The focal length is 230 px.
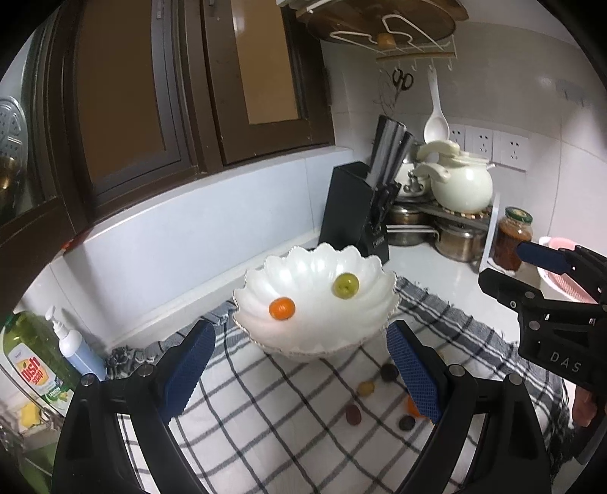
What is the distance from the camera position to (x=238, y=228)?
0.474 m

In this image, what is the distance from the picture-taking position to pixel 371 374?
0.302m

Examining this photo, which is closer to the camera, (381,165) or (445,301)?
(381,165)

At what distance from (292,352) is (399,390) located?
163mm

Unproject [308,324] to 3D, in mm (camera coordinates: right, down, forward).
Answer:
(13, 116, 400)

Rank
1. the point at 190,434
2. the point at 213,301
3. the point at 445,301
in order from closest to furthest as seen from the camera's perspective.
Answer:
the point at 190,434 < the point at 445,301 < the point at 213,301

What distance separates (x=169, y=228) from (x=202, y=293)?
0.502 ft

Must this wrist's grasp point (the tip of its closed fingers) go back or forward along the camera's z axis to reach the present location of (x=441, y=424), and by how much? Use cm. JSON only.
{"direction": "back", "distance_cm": 8.6}

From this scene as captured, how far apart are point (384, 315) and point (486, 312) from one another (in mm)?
236

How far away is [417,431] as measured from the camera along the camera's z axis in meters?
0.209

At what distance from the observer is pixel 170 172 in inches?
17.90

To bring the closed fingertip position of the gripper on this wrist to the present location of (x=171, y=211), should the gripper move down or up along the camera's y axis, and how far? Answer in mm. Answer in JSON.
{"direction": "up", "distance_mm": 119}

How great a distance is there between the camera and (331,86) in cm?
54.3

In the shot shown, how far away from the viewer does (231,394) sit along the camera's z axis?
0.299 meters

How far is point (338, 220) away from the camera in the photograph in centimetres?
49.8

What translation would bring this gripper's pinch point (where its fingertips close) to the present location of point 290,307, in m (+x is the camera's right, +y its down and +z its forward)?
(-0.019, 0.051, 0.273)

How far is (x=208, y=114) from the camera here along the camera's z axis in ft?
1.304

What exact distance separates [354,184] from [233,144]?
278 mm

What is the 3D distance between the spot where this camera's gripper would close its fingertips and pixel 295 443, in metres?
0.221

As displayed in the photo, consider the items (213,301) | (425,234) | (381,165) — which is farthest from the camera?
(425,234)

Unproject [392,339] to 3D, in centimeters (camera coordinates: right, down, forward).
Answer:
(4.5, 4.0, 10.5)

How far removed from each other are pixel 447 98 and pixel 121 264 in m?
0.869

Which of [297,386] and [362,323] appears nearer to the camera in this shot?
[297,386]

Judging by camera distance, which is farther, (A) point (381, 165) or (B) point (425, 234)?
(B) point (425, 234)

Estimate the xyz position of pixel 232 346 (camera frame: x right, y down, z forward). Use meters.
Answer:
(-0.121, 0.155, 0.382)

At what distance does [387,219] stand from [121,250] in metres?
0.596

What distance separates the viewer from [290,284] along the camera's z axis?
1.605 feet
